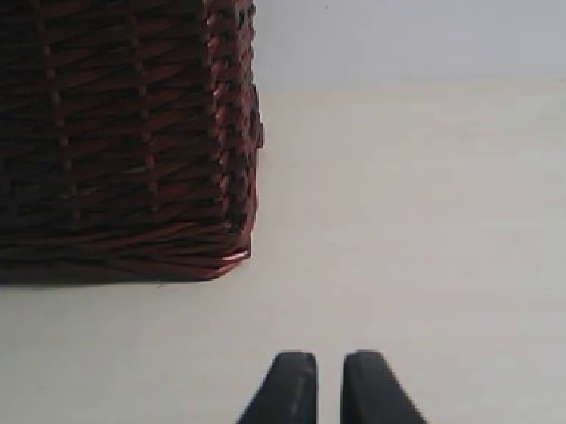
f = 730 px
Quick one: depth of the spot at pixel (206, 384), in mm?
377 millimeters

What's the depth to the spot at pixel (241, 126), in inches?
16.8 inches

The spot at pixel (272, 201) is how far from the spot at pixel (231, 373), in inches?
6.9 inches

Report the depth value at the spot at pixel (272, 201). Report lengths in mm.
532 millimeters

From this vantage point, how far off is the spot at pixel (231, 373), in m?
0.383 meters

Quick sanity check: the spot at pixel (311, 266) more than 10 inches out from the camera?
Yes

